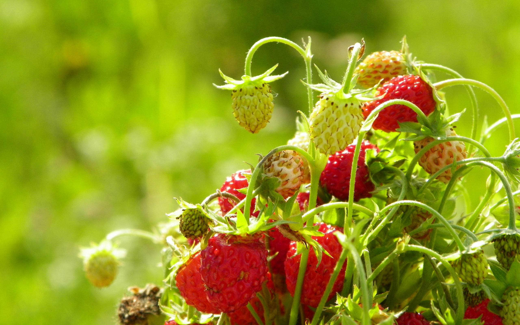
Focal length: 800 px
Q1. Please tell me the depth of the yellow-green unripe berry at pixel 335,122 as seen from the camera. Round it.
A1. About 0.15m from the camera.

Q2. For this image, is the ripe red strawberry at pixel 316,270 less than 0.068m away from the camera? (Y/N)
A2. N

